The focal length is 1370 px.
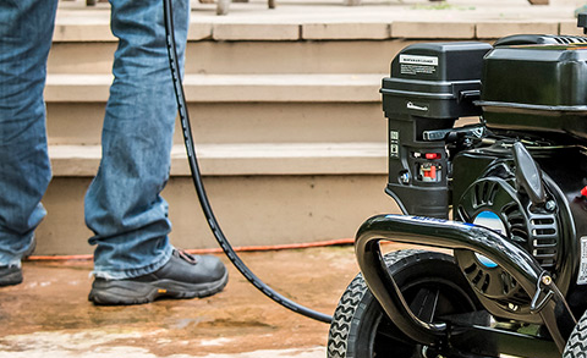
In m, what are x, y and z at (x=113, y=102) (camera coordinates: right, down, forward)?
(-0.40, -0.17, 3.07)

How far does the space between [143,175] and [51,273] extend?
20.8 inches

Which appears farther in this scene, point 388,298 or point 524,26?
point 524,26

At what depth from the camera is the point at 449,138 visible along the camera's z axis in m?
2.08

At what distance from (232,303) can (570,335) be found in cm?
135

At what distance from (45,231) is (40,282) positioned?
1.08 feet

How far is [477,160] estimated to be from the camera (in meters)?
2.00

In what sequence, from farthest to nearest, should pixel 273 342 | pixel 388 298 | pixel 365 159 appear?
pixel 365 159
pixel 273 342
pixel 388 298

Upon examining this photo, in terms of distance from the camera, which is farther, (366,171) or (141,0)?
(366,171)

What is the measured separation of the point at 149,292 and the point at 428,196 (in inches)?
46.3

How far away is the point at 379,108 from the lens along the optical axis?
3.86 m

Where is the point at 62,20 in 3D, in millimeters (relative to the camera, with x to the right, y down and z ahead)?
(-690, -478, 4163)

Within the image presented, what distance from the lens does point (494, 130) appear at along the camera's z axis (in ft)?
6.58

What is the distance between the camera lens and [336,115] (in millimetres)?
3866

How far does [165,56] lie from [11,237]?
2.07ft

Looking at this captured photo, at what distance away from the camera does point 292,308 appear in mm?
2608

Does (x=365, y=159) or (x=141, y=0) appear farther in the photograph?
(x=365, y=159)

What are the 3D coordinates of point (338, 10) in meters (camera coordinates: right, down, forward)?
(0.16, -0.60, 4.90)

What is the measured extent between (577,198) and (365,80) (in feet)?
6.68

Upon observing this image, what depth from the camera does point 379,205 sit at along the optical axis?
372 centimetres

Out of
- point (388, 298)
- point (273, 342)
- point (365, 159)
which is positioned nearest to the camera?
point (388, 298)

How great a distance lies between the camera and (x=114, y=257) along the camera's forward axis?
309 centimetres

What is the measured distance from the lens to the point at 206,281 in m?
3.16
